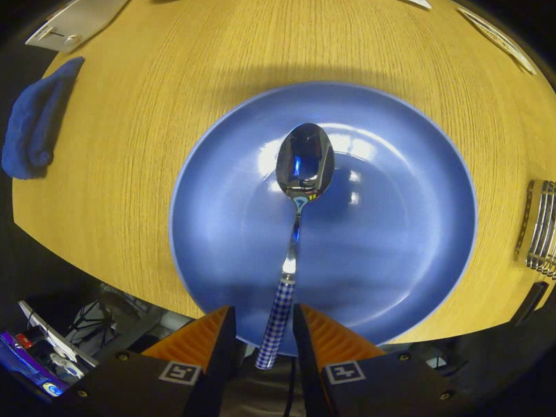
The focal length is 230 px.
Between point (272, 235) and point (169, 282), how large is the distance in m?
0.12

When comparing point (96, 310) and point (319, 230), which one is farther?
point (96, 310)

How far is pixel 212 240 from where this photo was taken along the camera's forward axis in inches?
6.32

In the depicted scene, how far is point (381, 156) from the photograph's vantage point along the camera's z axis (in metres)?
0.14

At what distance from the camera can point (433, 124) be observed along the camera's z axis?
11.1 cm

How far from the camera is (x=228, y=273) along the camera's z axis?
0.16 m

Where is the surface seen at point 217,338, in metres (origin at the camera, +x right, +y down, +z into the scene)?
(-0.030, 0.074, 0.093)

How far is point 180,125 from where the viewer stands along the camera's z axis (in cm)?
16.6

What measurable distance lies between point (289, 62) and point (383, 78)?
0.08 meters

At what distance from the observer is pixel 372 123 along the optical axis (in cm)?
13.8

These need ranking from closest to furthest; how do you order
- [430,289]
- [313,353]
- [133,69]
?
[313,353] < [430,289] < [133,69]

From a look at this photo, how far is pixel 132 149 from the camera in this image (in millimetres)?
175

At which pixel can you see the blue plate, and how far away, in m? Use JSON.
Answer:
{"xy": [409, 237], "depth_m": 0.149}

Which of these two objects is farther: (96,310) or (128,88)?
(96,310)

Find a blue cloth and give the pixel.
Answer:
(34, 123)

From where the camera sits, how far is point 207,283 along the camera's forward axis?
0.15 metres

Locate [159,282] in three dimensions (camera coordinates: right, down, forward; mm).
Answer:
(-115, 82, 190)

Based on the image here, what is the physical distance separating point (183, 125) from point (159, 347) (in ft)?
0.59

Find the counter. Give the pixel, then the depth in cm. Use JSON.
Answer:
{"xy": [153, 119], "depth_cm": 16.8}

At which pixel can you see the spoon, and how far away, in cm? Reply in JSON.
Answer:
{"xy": [303, 168], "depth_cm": 13.0}

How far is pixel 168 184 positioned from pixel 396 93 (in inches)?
8.12
